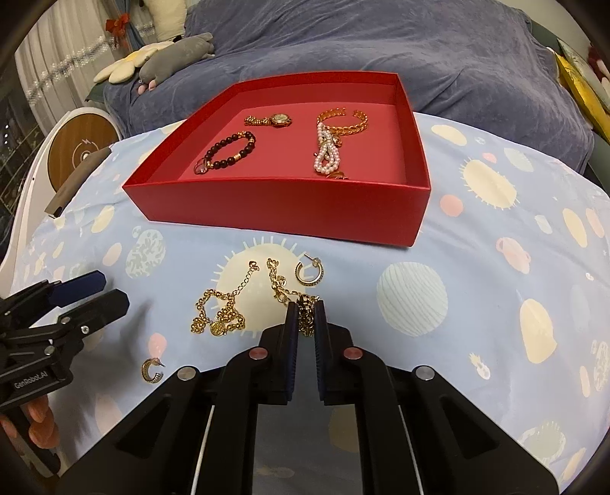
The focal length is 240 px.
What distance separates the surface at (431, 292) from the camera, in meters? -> 0.126 m
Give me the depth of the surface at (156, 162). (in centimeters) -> 19.6 cm
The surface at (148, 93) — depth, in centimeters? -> 73.7 cm
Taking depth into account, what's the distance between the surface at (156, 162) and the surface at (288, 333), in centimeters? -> 21.8 cm
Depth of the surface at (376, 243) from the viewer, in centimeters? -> 14.9 cm
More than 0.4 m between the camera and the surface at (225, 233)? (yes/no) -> no
